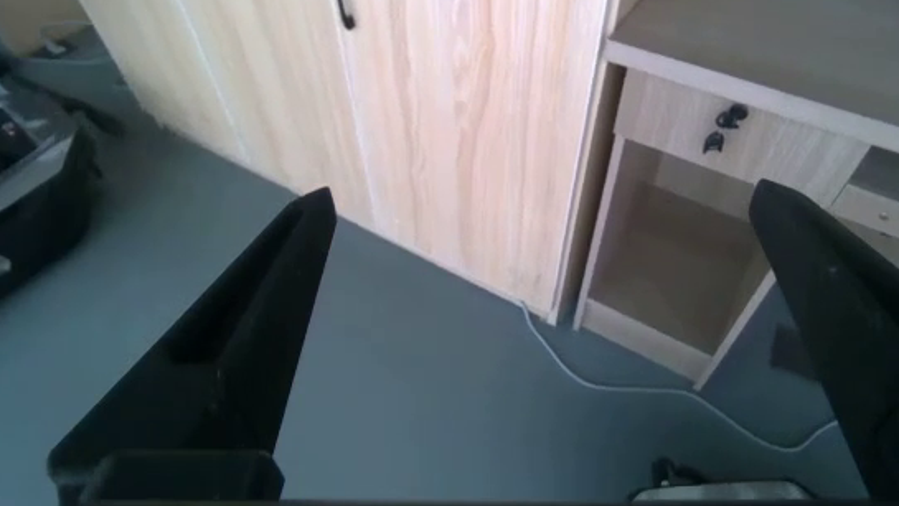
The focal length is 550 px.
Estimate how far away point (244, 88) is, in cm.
112.9
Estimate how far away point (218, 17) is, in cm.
102.0
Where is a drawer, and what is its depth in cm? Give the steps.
Pixel: (777, 149)
Opposite edges: (620, 103), (848, 176)
Span in the image = √((848 - 620)² + (176 - 103)²) = 239 px
Real span ≈ 28.6 cm
Depth = focal length · real span / span in the image = 550 · 28.6 / 239 = 65.8 cm
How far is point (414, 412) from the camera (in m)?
1.052
